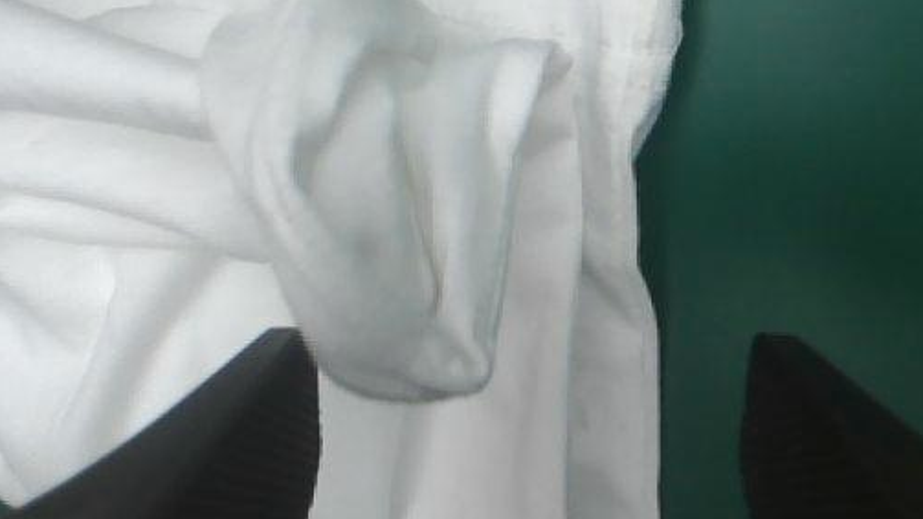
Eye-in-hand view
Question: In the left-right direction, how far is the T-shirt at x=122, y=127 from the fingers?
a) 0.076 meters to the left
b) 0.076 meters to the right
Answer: a)

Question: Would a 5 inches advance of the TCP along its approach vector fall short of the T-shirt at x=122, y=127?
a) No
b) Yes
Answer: a)

